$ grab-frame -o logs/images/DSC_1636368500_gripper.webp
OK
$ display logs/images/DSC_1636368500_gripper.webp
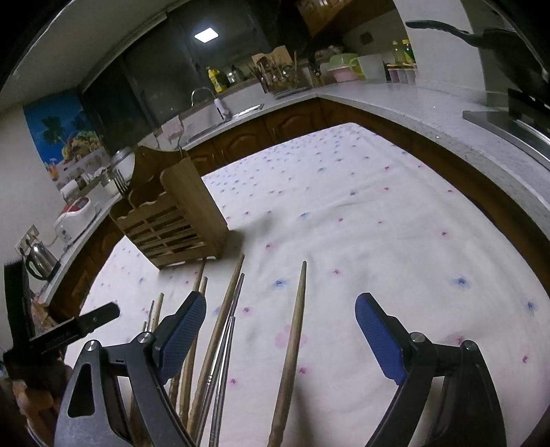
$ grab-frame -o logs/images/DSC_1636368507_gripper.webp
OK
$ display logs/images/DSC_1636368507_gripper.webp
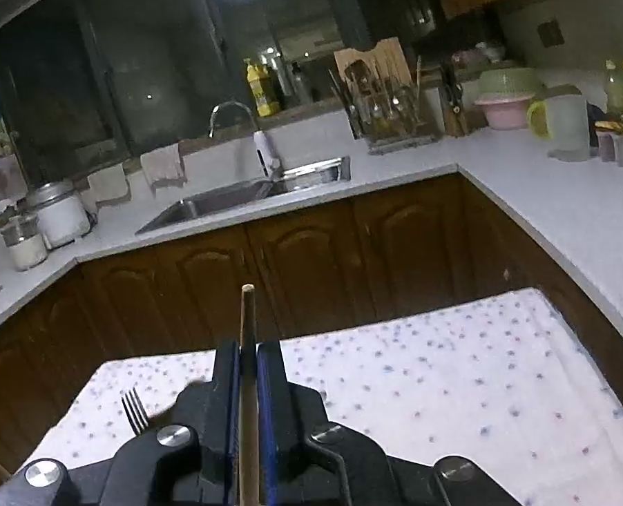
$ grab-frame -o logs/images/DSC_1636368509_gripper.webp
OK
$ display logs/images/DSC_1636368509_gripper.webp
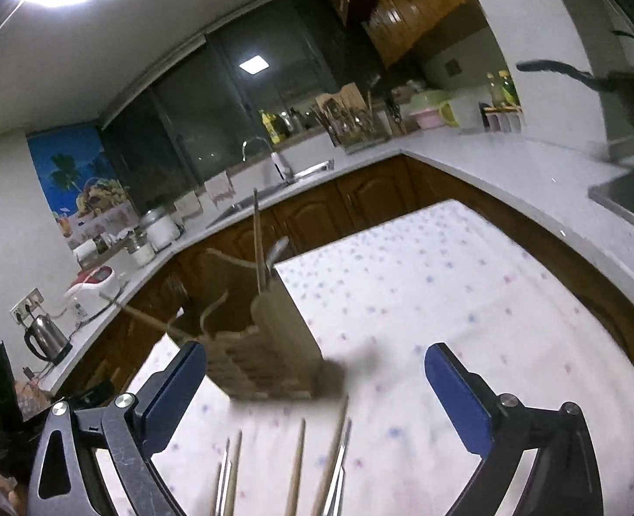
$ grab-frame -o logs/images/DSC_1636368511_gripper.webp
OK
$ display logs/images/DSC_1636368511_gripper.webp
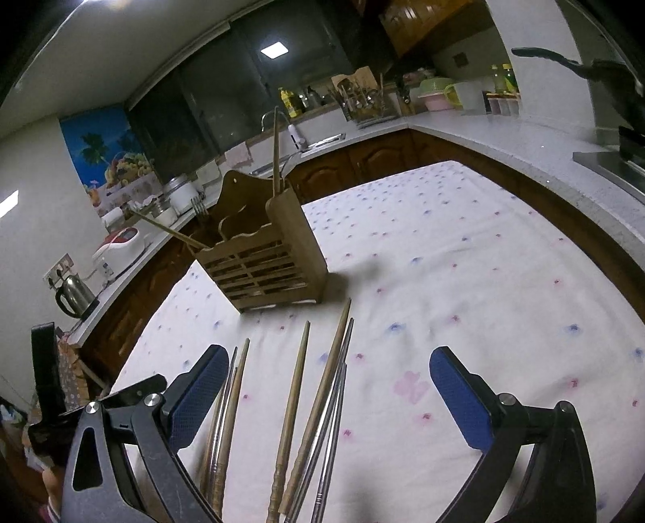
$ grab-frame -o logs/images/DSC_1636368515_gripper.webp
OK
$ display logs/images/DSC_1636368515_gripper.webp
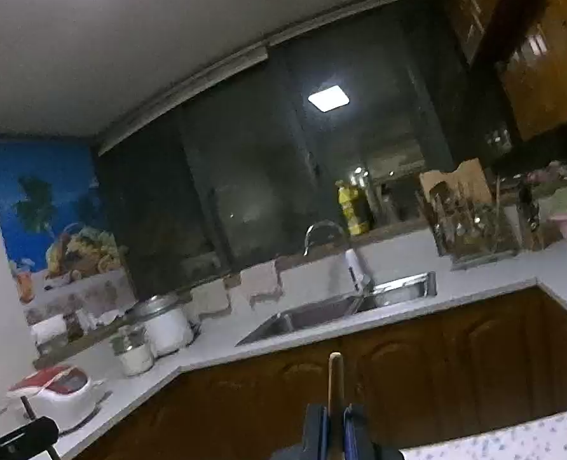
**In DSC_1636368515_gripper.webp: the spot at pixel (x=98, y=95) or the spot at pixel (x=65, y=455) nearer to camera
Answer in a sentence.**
The spot at pixel (x=65, y=455) sits closer.

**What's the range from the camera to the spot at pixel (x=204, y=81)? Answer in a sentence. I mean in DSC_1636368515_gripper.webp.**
That's 2182 mm.

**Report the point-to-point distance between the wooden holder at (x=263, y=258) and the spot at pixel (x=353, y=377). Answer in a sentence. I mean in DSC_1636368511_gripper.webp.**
I get 167 mm.

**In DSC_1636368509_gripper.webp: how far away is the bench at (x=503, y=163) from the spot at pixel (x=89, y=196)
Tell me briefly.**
Straight line: 2506 mm.

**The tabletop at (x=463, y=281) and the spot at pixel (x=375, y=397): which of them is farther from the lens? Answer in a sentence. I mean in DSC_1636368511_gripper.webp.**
It's the tabletop at (x=463, y=281).

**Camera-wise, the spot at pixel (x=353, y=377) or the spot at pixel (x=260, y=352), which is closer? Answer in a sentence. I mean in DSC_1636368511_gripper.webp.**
The spot at pixel (x=353, y=377) is the nearer one.

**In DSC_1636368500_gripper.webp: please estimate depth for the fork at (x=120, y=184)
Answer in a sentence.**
The fork at (x=120, y=184) sits about 264 mm away.

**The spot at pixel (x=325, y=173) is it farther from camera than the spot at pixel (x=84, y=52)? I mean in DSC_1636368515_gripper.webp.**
Yep

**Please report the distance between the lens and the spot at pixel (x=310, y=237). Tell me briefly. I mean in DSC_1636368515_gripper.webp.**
Maybe 1904 mm.

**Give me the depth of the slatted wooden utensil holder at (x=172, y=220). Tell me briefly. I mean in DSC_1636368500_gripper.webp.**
Looks like 243 mm.

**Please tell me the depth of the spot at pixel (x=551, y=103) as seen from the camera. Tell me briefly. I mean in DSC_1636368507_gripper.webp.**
916 mm or so.

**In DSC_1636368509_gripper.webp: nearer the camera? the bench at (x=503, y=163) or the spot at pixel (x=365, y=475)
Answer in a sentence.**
It looks like the spot at pixel (x=365, y=475) is nearer.

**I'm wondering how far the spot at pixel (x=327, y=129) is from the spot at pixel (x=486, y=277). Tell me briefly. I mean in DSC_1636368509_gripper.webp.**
About 1405 mm.

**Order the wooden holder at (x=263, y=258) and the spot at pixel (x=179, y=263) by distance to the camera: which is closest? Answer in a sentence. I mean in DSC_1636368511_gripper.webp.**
It's the wooden holder at (x=263, y=258).

